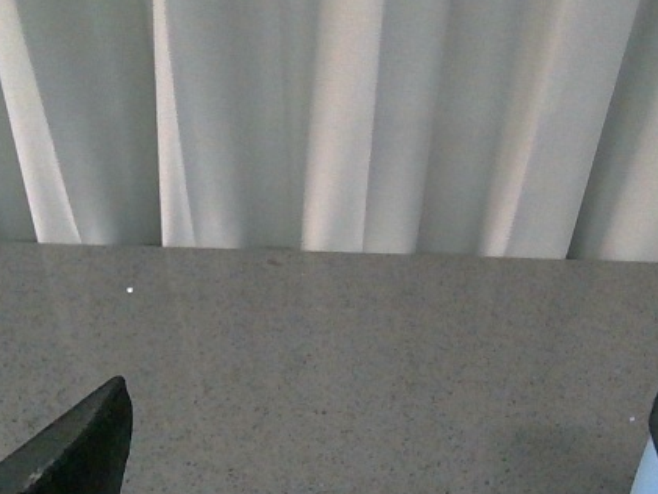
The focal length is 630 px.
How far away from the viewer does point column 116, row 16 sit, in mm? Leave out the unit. 563
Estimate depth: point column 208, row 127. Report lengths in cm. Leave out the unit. 58.3
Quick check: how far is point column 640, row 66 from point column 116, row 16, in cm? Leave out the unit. 47.6
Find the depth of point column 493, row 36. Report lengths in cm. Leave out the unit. 56.8
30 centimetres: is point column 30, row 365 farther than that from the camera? Yep.
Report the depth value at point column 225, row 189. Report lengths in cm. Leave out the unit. 62.3
